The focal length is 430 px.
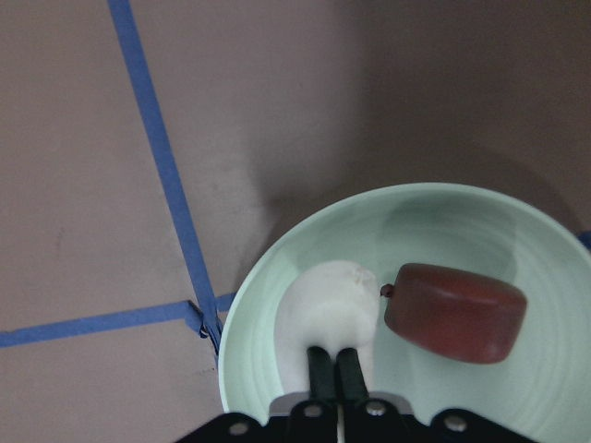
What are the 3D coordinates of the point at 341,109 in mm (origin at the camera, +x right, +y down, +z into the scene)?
(21, -55, 208)

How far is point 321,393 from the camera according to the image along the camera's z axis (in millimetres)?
125

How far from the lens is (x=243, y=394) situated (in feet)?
0.753

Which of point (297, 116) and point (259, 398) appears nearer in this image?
point (297, 116)

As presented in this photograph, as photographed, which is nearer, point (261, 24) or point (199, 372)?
point (261, 24)

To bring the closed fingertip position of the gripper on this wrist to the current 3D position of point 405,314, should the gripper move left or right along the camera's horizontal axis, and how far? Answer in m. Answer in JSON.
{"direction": "right", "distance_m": 0.037}

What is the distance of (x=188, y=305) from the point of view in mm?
238

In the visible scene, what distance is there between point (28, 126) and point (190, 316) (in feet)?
0.422

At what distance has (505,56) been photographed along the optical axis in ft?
0.650

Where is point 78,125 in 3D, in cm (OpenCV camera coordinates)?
(-11.0, -4.9, 21.5)

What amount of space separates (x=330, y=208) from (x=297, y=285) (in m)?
0.037

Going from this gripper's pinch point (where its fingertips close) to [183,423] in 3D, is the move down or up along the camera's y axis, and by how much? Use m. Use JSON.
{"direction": "down", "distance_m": 0.064}

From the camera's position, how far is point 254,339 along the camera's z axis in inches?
8.97

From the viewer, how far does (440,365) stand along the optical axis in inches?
9.36

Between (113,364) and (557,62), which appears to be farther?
(113,364)

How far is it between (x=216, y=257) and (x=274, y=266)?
0.127ft

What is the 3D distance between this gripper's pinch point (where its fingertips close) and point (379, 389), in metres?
0.097

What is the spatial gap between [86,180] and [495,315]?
0.208 meters

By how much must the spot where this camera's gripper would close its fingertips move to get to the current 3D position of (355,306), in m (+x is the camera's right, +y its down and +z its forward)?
(0.010, -0.024, 0.012)

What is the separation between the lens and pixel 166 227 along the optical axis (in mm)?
227

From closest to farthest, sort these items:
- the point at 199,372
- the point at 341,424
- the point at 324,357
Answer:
the point at 341,424 → the point at 324,357 → the point at 199,372

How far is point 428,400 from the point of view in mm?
243

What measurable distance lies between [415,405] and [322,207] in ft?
0.417

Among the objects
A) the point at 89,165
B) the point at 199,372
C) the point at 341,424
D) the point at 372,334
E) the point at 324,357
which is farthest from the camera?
the point at 199,372

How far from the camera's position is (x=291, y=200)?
0.220m

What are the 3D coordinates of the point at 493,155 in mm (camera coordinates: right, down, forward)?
(96, -33, 210)

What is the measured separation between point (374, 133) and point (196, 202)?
97 millimetres
